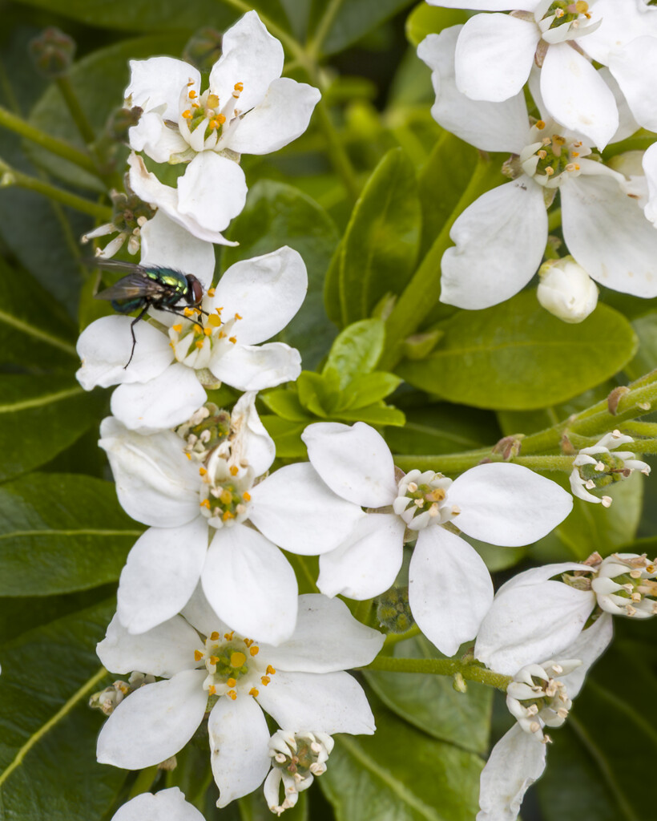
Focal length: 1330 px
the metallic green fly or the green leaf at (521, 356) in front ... the metallic green fly
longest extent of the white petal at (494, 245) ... 14 millimetres
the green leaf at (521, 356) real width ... 12 millimetres
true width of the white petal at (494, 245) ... 9 millimetres
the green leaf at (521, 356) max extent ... 25 millimetres
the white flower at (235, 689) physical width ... 24 millimetres
